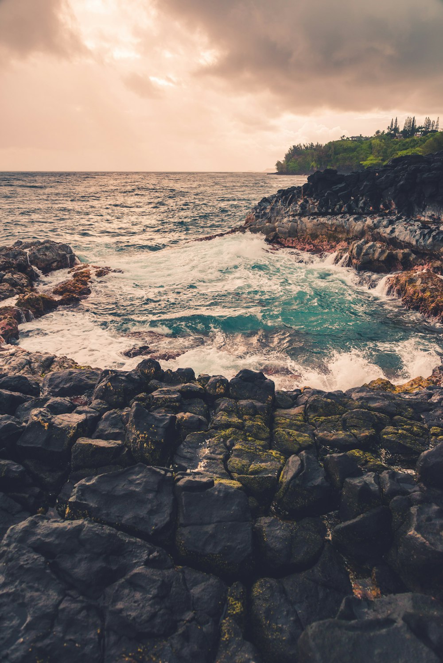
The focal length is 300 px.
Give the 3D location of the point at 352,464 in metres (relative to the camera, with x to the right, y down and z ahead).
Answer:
(2.35, 2.38, 5.45)

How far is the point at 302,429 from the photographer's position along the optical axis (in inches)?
286

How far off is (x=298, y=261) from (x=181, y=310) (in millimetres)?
14477

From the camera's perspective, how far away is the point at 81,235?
37.6 metres

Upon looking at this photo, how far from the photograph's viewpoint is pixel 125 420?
6.90 m

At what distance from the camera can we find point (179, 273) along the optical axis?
26031 millimetres

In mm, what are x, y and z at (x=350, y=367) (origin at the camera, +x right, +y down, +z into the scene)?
(4988, 1399, 11766)

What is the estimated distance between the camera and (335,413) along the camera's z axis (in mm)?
7832

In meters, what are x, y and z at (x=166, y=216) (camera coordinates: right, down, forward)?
(-9.41, -19.78, 52.22)

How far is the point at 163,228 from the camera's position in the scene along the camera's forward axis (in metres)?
43.8

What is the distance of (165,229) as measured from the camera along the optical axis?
43125 mm

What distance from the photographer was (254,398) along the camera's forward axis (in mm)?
8352

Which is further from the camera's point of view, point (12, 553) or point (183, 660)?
point (12, 553)

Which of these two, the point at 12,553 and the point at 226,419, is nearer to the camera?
the point at 12,553

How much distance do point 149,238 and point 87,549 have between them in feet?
124

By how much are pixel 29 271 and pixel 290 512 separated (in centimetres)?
2389

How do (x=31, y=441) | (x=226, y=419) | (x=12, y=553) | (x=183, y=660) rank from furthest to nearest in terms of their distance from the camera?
(x=226, y=419) > (x=31, y=441) > (x=12, y=553) > (x=183, y=660)

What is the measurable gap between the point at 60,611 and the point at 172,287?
20.3 m

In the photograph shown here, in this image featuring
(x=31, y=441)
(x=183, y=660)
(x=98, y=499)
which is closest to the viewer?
(x=183, y=660)

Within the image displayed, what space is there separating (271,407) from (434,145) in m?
96.1

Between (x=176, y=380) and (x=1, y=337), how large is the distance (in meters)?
9.53

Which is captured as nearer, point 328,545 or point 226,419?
point 328,545

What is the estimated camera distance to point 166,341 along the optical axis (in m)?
14.7
